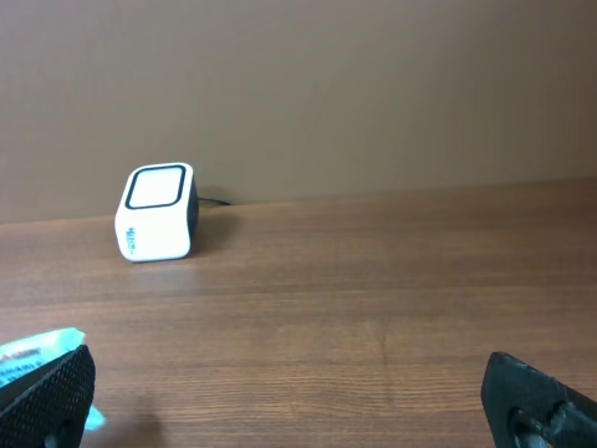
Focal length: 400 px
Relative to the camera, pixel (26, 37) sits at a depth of 0.524 metres.
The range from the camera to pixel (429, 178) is 0.621 metres.
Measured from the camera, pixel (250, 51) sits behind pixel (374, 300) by 0.136 metres.
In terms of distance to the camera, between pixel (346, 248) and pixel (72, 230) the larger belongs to pixel (72, 230).
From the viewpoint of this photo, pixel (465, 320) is 0.365 metres away.
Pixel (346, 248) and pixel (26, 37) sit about 0.506 metres from each other.
